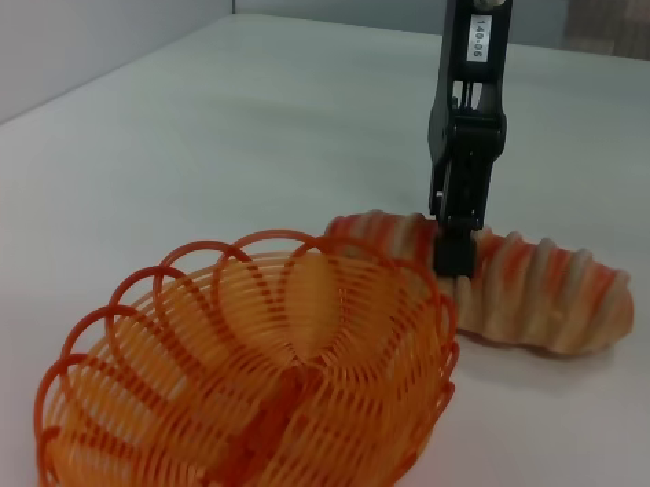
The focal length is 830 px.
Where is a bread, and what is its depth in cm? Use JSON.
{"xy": [540, 293], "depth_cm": 35.7}
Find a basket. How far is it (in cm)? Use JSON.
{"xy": [253, 379], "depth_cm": 33.6}
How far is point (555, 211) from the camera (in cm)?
49.5
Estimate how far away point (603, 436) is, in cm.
32.5
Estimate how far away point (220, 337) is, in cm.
34.6
